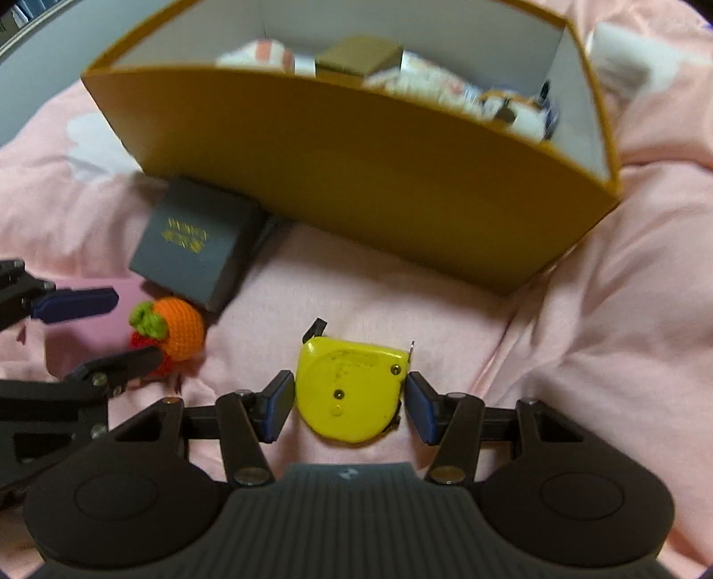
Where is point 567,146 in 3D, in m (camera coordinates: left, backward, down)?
(-0.126, -0.152, -0.091)

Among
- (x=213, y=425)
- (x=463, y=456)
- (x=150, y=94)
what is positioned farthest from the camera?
(x=150, y=94)

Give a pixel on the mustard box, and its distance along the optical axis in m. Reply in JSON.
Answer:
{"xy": [357, 178], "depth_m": 0.148}

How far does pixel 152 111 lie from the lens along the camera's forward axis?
0.14 metres

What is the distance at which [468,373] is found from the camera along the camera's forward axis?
168 mm

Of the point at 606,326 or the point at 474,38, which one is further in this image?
the point at 474,38

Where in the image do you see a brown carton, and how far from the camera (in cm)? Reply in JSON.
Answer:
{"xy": [357, 56], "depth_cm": 19.3}

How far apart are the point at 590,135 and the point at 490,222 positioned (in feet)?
0.26

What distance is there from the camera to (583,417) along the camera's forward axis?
0.08 m

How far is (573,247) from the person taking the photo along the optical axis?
13.3cm

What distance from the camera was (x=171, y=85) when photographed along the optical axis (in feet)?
0.39

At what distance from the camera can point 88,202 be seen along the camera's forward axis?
0.631ft

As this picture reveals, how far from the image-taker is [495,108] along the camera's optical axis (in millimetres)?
177

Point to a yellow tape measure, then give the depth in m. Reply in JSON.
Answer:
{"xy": [350, 392], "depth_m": 0.137}

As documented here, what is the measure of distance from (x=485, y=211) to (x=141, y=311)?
205mm

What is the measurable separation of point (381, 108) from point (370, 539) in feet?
0.40

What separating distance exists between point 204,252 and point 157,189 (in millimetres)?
82

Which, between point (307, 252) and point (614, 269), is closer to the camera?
point (614, 269)

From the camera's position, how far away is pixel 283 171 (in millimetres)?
163

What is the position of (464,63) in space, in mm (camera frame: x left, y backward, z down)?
(-103, -240, -220)
